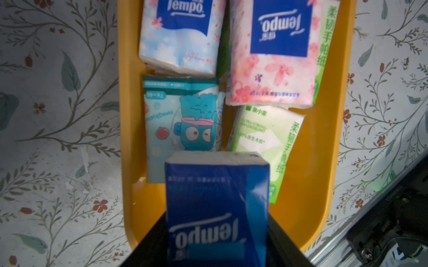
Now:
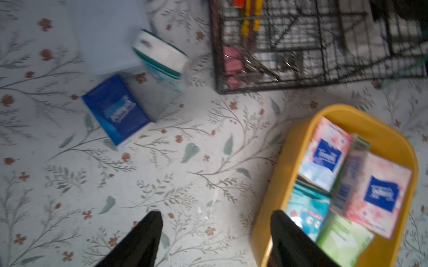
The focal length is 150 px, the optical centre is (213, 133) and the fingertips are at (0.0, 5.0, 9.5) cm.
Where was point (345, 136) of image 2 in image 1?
out of view
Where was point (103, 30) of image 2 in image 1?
out of view
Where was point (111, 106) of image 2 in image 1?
out of view
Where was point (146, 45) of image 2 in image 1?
out of view
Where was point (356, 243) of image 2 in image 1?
[279, 139]
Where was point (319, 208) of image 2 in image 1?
[202, 107]
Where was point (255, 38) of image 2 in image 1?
out of view
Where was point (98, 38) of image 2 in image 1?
out of view
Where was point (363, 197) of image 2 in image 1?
[249, 49]
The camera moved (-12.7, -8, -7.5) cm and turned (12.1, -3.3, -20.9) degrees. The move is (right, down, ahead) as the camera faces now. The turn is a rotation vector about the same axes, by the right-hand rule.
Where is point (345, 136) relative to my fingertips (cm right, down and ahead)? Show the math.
In image 1: out of view, so can't triangulate
Depth ≈ 18.6 cm
Right of the camera ≈ 16.5 cm
Down from the camera ≈ 0.3 cm
Offset = (right, down, depth) - fingertips = (16.5, 0.3, 18.6) - (0.0, 5.0, 9.5) = (16.5, -4.7, 9.1) cm
Between the fingers? no
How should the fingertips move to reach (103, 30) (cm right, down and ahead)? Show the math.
In image 1: out of view, so can't triangulate
Depth ≈ 18.8 cm
Right of the camera ≈ -13.8 cm
Down from the camera ≈ -12.1 cm
Offset = (right, down, depth) - fingertips = (-13.8, -12.1, 18.8) - (0.0, 5.0, 9.5) = (-13.8, -17.1, 9.3) cm
Between the fingers? no
